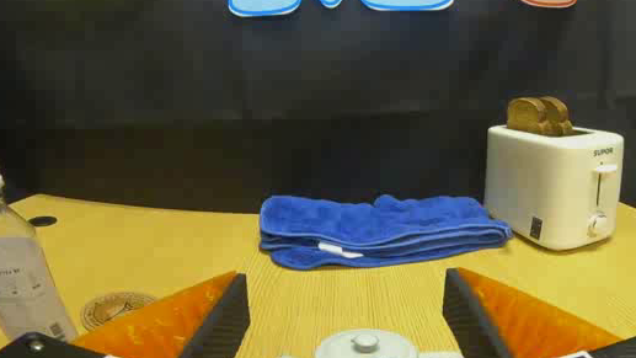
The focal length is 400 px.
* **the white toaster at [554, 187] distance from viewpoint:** 428 mm
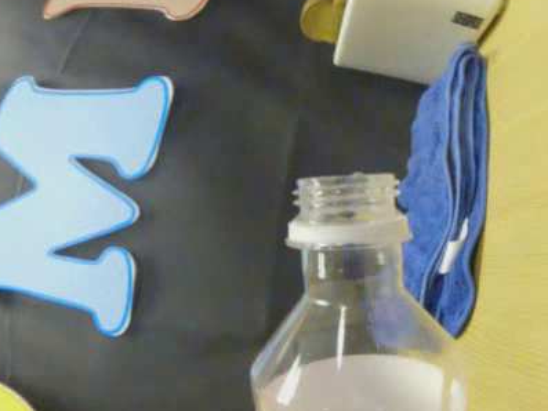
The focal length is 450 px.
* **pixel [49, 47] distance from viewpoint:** 652 mm
